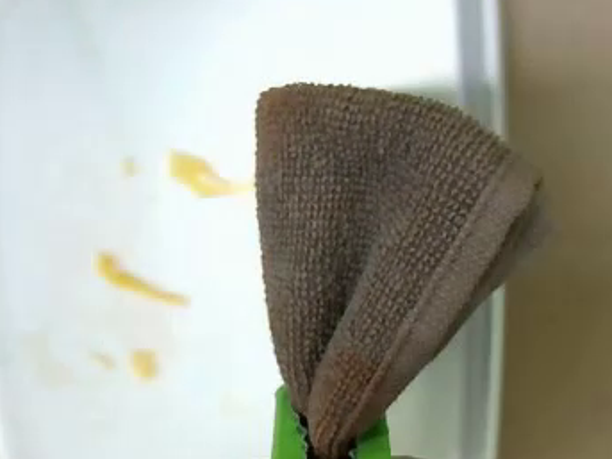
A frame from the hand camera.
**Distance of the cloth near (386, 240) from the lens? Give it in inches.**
4.8 in, roughly.

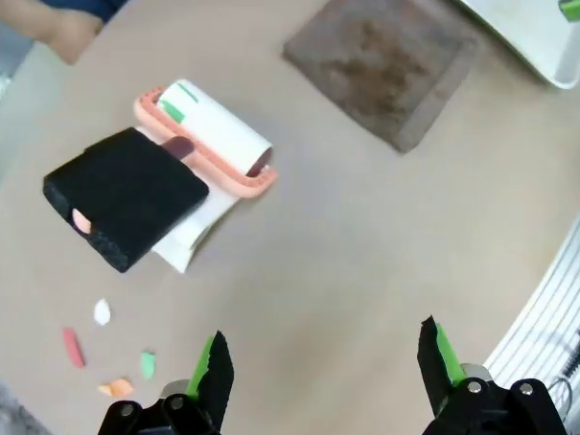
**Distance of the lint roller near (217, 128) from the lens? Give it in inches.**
10.6 in, roughly.

